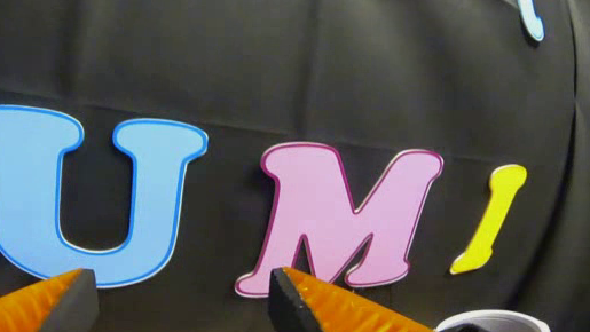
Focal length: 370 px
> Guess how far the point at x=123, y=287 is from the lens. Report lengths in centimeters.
44.3 cm
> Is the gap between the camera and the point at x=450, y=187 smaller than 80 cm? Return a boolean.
True
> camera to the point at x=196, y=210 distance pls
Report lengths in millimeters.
444 mm
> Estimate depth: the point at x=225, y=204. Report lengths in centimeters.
45.7 cm
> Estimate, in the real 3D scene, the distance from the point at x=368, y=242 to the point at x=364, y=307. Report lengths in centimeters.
45.0 cm
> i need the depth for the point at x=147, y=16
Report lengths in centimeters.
37.9 cm
